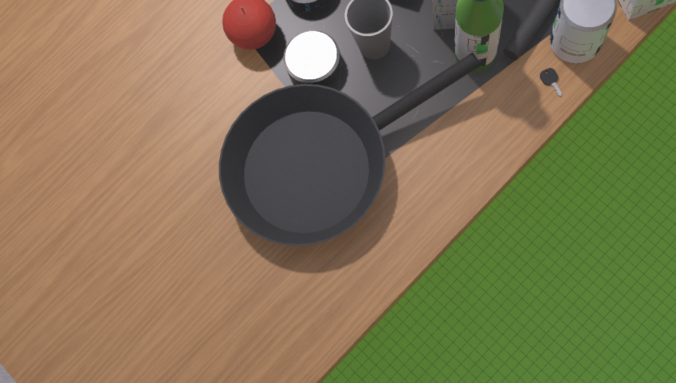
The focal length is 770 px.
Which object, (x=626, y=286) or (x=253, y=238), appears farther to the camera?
(x=626, y=286)

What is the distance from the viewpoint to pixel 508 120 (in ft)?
3.654

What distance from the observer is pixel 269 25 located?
1.145 meters

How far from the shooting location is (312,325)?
1.074 metres

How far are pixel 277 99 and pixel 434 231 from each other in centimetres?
30.1

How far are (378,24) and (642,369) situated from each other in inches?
41.57

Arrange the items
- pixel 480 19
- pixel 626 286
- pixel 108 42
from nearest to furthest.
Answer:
pixel 480 19, pixel 108 42, pixel 626 286

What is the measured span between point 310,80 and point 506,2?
0.320 meters

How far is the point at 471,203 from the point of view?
1.089 meters

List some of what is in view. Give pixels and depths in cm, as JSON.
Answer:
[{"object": "key", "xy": [550, 79], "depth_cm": 111.8}, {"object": "pan", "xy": [312, 159], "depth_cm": 113.3}]

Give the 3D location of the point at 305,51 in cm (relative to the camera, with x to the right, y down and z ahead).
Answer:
(-4.8, -20.8, 114.5)

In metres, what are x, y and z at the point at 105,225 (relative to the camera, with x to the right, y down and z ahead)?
(-0.348, 0.051, 1.153)

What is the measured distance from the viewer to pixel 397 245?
108.8 centimetres

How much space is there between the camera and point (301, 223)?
3.640ft

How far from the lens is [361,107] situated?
3.608ft

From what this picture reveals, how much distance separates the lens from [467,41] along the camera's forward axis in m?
1.052

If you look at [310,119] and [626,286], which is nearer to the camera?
[310,119]

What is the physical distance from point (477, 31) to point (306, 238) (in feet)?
1.197
